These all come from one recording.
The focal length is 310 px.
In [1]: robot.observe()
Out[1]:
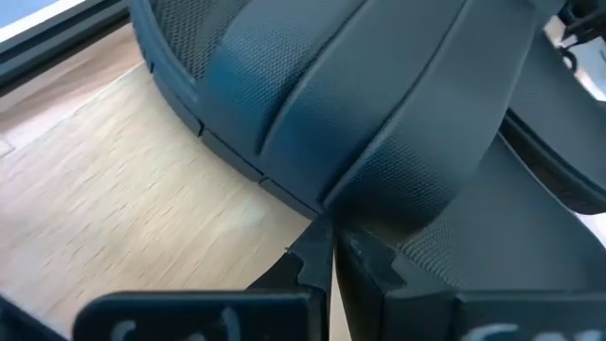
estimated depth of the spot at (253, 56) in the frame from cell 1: 9.8 centimeters
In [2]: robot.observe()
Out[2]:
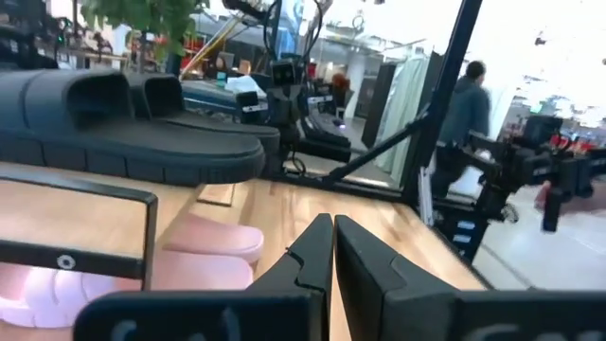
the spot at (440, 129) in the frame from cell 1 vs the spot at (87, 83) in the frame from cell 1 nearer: The spot at (440, 129) in the frame from cell 1
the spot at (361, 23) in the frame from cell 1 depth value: 9.9 centimeters
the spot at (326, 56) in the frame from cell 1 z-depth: 9.5 centimeters
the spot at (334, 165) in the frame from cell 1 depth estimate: 10.0 centimeters
